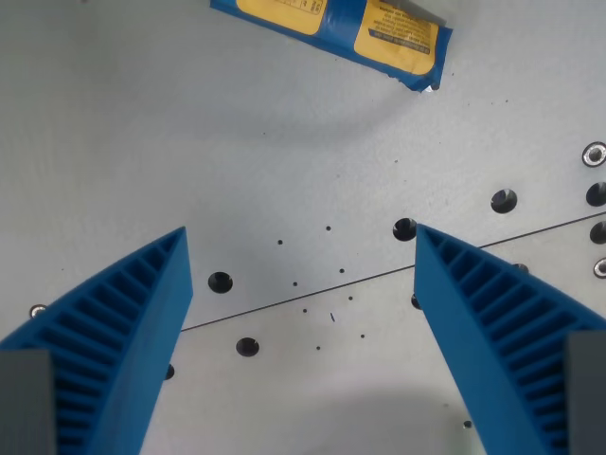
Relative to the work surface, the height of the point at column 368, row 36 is 2.6 centimetres.
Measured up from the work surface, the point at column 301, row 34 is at 2.0 centimetres.
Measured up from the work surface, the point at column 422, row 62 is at 2.6 centimetres.
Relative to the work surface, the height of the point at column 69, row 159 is 0.0 centimetres.
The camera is 36.6 centimetres above the work surface.
